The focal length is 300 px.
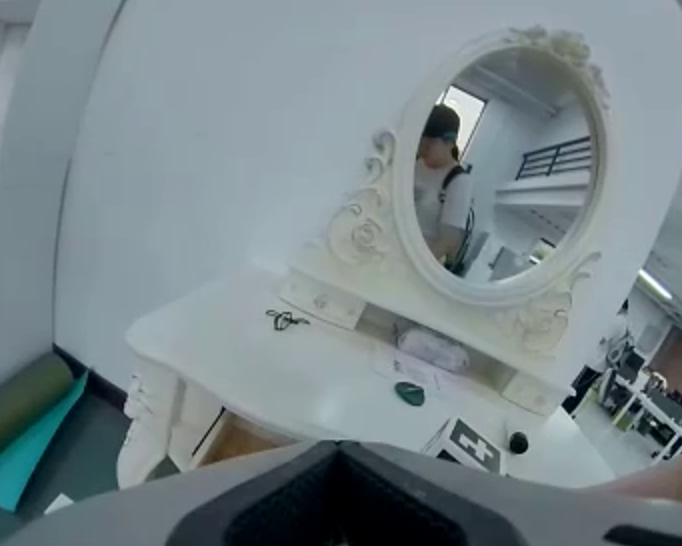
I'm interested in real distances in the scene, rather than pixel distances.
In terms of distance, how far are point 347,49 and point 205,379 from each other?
2.361ft

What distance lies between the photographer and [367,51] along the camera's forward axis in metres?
0.604

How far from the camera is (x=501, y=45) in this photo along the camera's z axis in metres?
0.556

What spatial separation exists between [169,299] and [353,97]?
0.726 m

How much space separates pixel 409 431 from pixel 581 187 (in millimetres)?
734

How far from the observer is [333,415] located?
367mm

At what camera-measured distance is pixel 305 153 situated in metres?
0.675

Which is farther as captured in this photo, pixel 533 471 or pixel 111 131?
pixel 111 131

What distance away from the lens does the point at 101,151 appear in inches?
28.35

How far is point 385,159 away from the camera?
25.41 inches

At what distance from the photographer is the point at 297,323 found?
543mm

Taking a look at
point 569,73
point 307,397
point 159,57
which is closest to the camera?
point 307,397

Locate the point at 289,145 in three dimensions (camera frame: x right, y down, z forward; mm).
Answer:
(-119, -300, 675)

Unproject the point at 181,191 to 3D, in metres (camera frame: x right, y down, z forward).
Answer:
(-0.417, -0.222, 0.726)

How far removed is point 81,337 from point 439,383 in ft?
3.945

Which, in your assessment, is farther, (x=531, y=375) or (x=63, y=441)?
(x=63, y=441)

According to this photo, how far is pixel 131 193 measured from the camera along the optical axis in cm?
74.0

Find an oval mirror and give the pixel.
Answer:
(503, 161)
